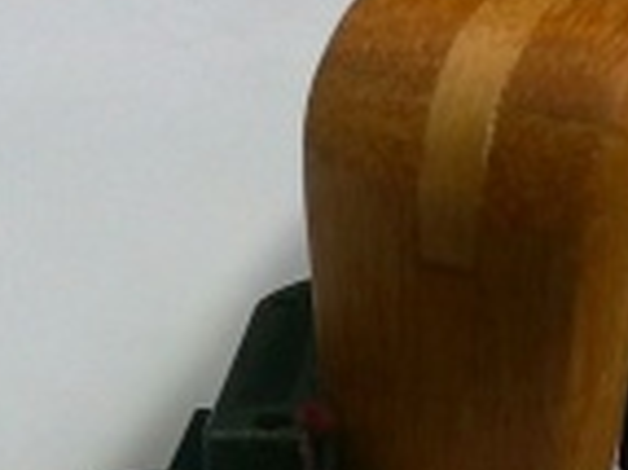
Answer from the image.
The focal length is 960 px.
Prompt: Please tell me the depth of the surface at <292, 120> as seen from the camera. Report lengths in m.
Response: 0.381m

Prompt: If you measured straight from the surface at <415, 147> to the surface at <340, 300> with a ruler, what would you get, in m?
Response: 0.015m

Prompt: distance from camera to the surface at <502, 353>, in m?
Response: 0.068m

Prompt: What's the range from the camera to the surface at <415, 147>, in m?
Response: 0.065m

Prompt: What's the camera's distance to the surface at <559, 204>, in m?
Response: 0.062m

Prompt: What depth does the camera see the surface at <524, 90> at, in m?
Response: 0.062m

